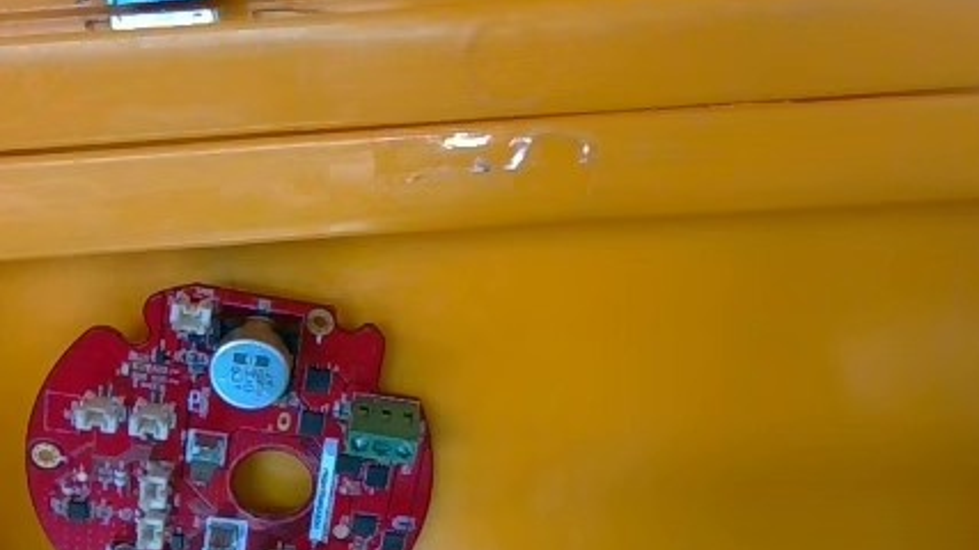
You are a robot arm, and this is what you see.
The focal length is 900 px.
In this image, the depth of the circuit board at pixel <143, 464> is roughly 8.0 inches.
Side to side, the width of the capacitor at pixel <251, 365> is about 0.7 inches.
